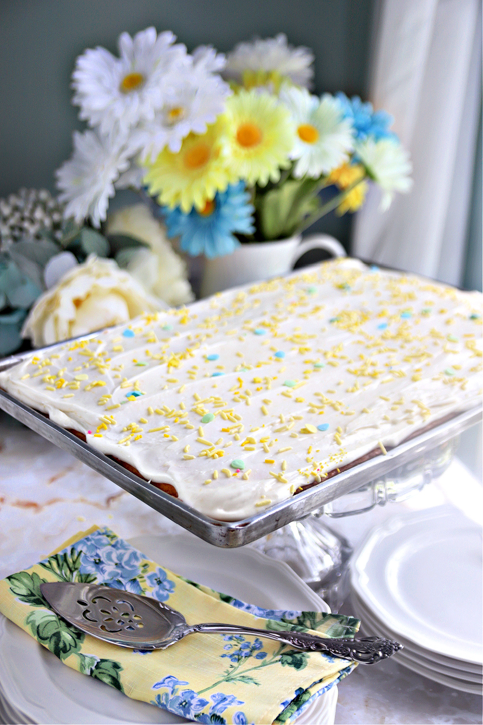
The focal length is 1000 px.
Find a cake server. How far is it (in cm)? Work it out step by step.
Location: (171, 625)
Endpoints: (43, 596), (397, 651)
Size in the image = sqrt((397 - 43)^2 + (651 - 596)^2) = 358 px
True size ≈ 25.4 cm
Depth = focal length * true size / size in the image = 1000 * 25.4 / 358 = 70.9 cm
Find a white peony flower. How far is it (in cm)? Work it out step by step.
Location: (87, 302)
Endpoints: (21, 328), (139, 285)
Size in the image = sqrt((139 - 21)^2 + (328 - 285)^2) = 126 px
True size ≈ 12.3 cm
Depth = focal length * true size / size in the image = 1000 * 12.3 / 126 = 97.6 cm
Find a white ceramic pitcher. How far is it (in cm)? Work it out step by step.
Location: (262, 262)
Endpoints: (203, 279), (336, 240)
Size in the image = sqrt((336 - 203)^2 + (279 - 240)^2) = 139 px
True size ≈ 16.0 cm
Depth = focal length * true size / size in the image = 1000 * 16.0 / 139 = 115.1 cm
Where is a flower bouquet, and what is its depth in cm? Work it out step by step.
Location: (222, 140)
Endpoints: (80, 117), (407, 164)
Size in the image = sqrt((407 - 80)^2 + (164 - 117)^2) = 330 px
True size ≈ 34.8 cm
Depth = focal length * true size / size in the image = 1000 * 34.8 / 330 = 105.5 cm
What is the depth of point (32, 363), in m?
0.858
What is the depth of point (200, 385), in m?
0.834
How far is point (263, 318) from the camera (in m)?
0.960
